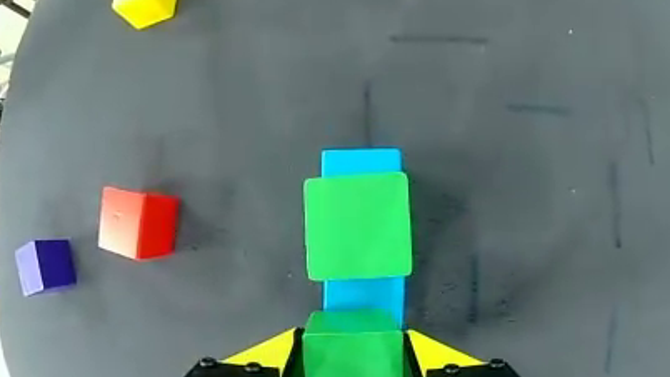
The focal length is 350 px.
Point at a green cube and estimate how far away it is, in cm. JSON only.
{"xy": [357, 214], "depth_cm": 9.8}
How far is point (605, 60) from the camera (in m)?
0.15
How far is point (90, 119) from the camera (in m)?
0.17
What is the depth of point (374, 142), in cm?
15.9
